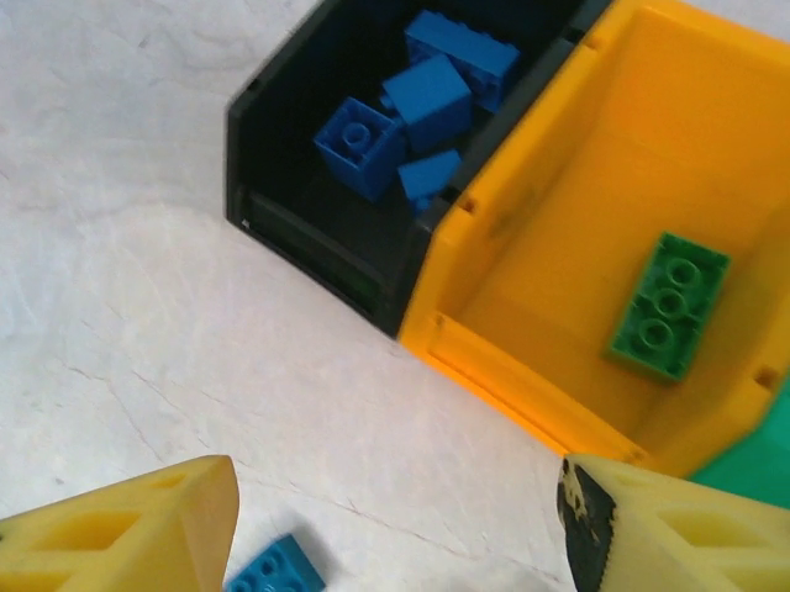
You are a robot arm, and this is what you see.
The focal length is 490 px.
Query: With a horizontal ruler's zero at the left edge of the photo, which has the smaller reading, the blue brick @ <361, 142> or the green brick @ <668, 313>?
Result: the blue brick
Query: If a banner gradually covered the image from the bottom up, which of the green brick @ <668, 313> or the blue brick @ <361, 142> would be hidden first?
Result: the green brick
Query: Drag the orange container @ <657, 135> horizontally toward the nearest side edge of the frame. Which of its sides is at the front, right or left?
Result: right
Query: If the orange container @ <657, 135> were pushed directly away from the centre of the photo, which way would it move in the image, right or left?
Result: right
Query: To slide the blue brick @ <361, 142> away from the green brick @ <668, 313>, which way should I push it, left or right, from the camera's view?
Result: left
